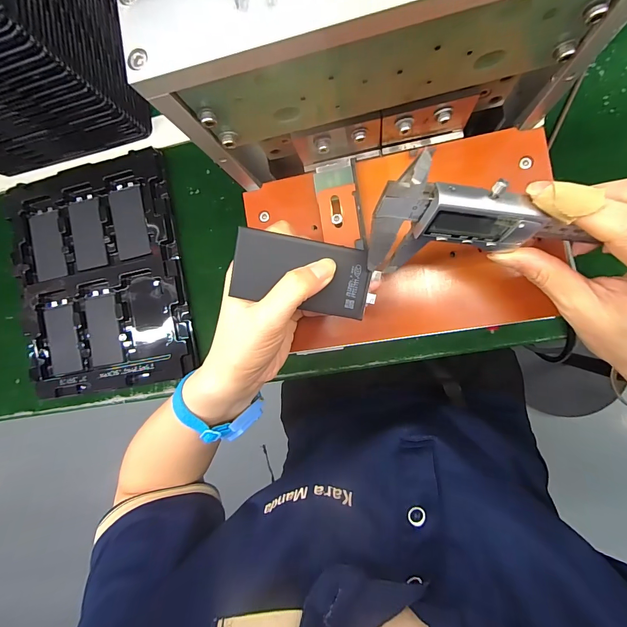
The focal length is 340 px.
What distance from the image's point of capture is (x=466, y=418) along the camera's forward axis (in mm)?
392

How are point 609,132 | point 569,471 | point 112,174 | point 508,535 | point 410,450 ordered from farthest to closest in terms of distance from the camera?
point 569,471 > point 112,174 > point 609,132 > point 410,450 > point 508,535

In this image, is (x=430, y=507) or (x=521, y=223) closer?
(x=521, y=223)

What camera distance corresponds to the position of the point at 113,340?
0.418m

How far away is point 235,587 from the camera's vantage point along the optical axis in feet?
0.687

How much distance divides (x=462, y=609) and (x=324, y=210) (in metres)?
0.249

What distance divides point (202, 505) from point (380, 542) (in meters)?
0.164

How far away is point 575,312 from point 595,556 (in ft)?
0.508

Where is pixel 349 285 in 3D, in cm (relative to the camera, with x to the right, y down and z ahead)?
(2.3, -1.9, 21.6)

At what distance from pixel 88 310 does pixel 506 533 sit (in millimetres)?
471

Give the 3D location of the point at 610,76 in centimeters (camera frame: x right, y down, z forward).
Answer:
(29.2, -23.4, 32.5)

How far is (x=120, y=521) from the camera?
309 mm

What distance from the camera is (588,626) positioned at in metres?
0.175

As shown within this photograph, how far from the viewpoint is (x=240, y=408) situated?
0.912ft

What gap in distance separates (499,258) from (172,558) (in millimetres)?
296

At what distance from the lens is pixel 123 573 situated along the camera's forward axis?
257 millimetres

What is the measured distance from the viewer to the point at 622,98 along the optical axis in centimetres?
32.4

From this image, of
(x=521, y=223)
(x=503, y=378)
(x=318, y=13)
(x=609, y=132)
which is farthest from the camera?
(x=503, y=378)

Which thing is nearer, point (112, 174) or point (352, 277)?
point (352, 277)

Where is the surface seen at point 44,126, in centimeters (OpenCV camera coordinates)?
(-28.5, -19.9, 36.1)

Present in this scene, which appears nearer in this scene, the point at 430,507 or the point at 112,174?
the point at 430,507

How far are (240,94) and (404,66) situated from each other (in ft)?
0.276

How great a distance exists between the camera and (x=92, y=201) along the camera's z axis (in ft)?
1.378
